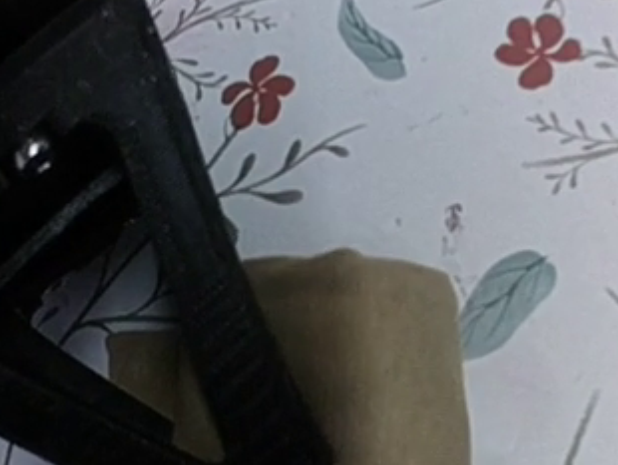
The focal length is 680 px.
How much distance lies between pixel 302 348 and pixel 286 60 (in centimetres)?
8.1

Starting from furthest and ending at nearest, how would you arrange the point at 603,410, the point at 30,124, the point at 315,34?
the point at 315,34, the point at 603,410, the point at 30,124

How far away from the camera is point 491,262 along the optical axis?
123mm

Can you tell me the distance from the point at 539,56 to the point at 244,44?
0.070 m

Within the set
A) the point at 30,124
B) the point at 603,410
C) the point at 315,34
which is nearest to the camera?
the point at 30,124

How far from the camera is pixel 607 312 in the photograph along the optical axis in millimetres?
112

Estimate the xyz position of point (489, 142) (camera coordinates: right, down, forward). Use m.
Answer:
(0.036, -0.018, 0.131)

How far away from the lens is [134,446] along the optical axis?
87 millimetres

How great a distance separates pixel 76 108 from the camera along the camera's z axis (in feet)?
0.278

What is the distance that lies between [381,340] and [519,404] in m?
0.034

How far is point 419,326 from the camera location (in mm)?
102

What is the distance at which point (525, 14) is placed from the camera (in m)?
0.139

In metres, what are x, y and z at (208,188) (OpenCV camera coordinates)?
(-0.014, -0.006, 0.091)

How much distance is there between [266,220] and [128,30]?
0.205 feet

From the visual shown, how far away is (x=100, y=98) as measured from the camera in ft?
0.280

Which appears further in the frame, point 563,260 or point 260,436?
point 563,260

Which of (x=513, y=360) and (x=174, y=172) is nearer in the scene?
(x=174, y=172)

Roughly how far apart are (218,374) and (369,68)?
83 mm

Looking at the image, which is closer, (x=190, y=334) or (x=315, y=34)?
(x=190, y=334)

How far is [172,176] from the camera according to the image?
88 millimetres

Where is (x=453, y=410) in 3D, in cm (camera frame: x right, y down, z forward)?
(2.4, 2.9, 10.7)

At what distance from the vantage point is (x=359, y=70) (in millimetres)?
147

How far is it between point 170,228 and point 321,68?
74mm
